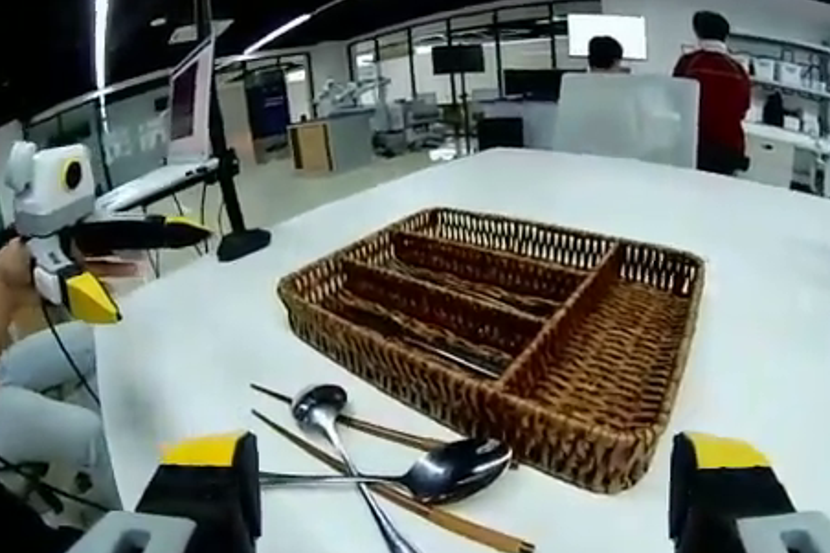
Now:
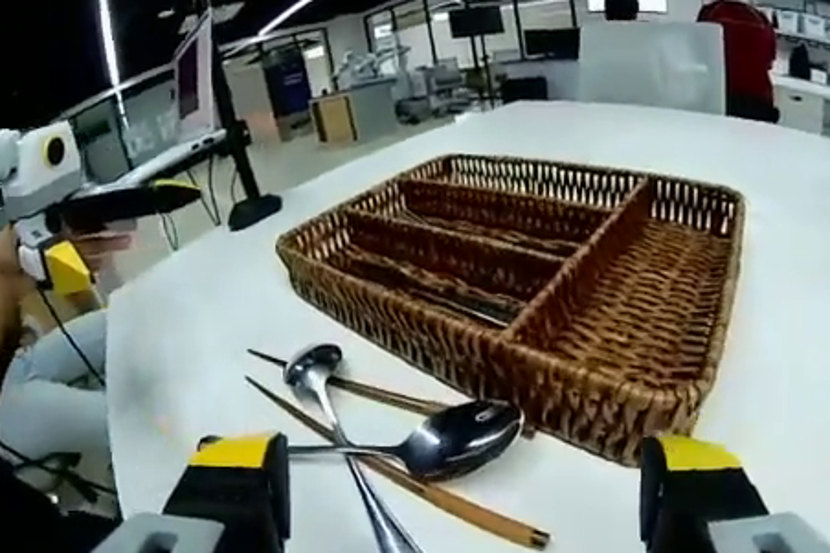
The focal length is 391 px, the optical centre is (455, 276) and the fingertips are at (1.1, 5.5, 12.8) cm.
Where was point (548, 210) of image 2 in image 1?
[528, 270]
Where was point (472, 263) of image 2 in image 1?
[461, 317]
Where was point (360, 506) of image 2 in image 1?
[374, 526]
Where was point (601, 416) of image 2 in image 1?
[575, 452]
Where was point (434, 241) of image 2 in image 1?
[426, 295]
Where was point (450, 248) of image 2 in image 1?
[441, 303]
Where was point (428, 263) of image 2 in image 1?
[419, 313]
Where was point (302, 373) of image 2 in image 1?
[308, 411]
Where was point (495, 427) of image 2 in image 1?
[490, 460]
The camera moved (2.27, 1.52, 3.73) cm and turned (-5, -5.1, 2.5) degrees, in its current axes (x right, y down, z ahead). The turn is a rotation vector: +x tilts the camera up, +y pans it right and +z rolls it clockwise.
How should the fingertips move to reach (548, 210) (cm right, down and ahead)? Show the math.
In image 1: (528, 270)
Lens distortion: too large to triangulate
Depth by eye ~ 32.7 cm
Right of the camera ~ 7.9 cm
Down from the camera ~ -5.7 cm
Offset = (right, down, depth) - fingertips = (7.9, -5.7, 32.7) - (1.1, 5.5, 12.8) = (6.8, -11.2, 19.9) cm
Between the fingers? no
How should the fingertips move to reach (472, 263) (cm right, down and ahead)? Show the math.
In image 1: (461, 317)
Lens distortion: small
Without the rotation = (461, 317) rotated by (5, 5.1, -2.5) degrees = (497, 282)
Disparity in x = 497 - 472 = 25 px
Pixels from centre = 497 - 455 = 42 px
Depth = (focal length * move right - pixels from centre * move ahead) / disparity = (391 * 2.27 - 42 * 3.73) / 25 = (887.57 - 156.66) / 25 = 730.91 / 25 = 29.2 cm
Right of the camera = (x - centre x) * depth / focal length = (472 - 455) * 29.2 / 391 = 1.3 cm
Down from the camera = (y - centre y) * depth / focal length = (263 - 276) * 29.2 / 391 = -1.0 cm
Offset = (right, down, depth) - fingertips = (1.3, -1.0, 29.2) - (1.1, 5.5, 12.8) = (0.2, -6.5, 16.4) cm
Between the fingers? no
